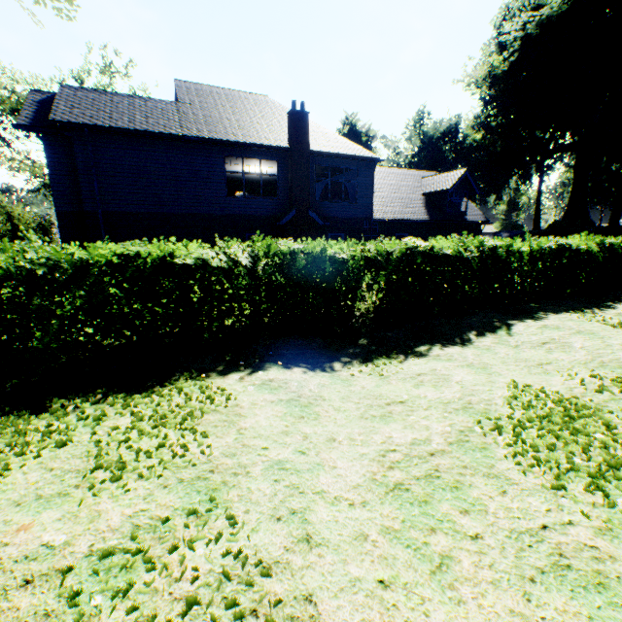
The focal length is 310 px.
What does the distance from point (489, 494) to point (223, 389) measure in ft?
12.8

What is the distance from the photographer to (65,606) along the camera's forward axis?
2166mm

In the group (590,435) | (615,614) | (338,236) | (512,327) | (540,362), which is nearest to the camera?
(615,614)

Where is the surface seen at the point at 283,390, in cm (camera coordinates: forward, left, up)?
(526, 47, -134)

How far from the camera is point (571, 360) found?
689 centimetres

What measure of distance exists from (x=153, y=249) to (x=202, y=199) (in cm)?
1033

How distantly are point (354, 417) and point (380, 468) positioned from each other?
40.7 inches

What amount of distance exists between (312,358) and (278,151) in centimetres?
1345

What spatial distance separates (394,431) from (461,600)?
6.75 feet

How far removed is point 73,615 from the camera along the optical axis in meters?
2.12

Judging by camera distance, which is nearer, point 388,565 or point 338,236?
point 388,565

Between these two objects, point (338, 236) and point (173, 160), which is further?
point (338, 236)

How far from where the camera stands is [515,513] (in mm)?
3135

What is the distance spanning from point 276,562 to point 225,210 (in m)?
15.9

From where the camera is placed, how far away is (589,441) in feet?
13.0

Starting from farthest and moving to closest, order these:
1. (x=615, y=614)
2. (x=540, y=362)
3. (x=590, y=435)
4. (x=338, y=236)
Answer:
(x=338, y=236) → (x=540, y=362) → (x=590, y=435) → (x=615, y=614)

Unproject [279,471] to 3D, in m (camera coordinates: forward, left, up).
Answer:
(3.40, 0.34, -1.76)

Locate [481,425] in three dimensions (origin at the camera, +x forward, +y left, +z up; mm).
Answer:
(4492, -2464, -1649)

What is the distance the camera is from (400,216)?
67.4ft

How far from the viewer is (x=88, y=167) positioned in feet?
44.1

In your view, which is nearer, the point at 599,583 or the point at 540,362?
the point at 599,583

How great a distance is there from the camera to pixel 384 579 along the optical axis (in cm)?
240

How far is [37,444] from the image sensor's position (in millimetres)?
3818
